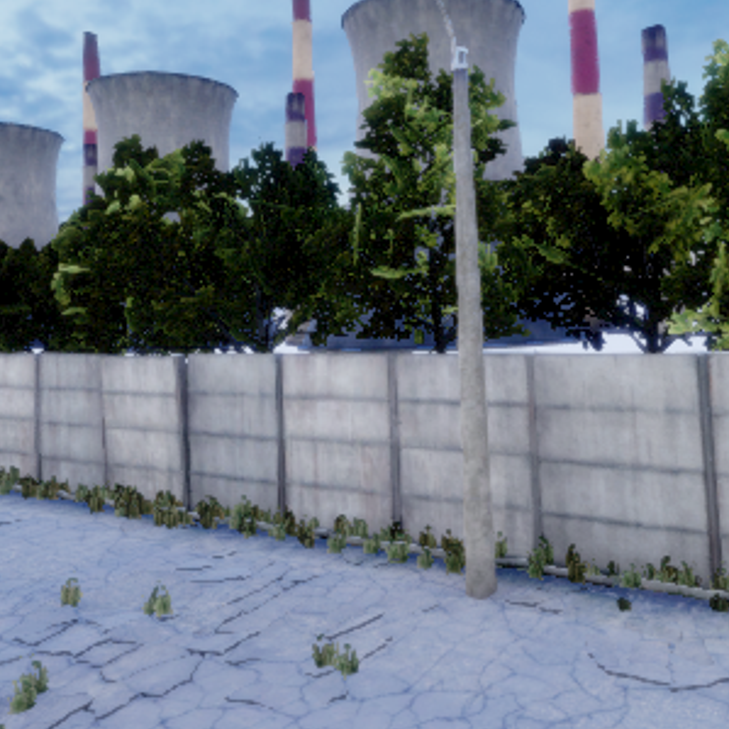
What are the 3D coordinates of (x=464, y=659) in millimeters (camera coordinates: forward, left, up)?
(10787, -1361, -3789)

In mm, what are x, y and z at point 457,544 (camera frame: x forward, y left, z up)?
(14159, -1680, -3074)

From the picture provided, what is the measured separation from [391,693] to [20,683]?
4.84 meters

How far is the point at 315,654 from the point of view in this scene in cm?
1076

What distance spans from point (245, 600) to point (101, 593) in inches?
103

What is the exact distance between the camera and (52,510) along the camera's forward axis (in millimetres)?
20590

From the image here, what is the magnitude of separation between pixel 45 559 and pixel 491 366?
9.54m

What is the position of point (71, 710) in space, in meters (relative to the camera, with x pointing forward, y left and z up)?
(9.86, 3.30, -3.87)

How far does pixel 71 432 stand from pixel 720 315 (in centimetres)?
1680

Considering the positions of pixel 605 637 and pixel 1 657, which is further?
pixel 1 657

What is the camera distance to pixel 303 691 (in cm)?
1026

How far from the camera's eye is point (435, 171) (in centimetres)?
1704

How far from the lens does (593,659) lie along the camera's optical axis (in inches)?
414

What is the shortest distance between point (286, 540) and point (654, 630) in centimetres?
794

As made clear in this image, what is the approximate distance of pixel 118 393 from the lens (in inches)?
815

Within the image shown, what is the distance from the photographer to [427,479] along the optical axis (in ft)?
51.0

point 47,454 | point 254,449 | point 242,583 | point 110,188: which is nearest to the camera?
point 242,583

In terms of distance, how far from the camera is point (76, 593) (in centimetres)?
1368

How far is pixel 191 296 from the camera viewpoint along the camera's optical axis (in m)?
20.9

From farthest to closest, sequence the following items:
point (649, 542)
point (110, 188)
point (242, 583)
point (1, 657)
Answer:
point (110, 188), point (242, 583), point (649, 542), point (1, 657)

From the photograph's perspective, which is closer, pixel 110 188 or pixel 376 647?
pixel 376 647

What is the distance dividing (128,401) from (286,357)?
5.29 meters

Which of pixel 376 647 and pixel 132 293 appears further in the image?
pixel 132 293
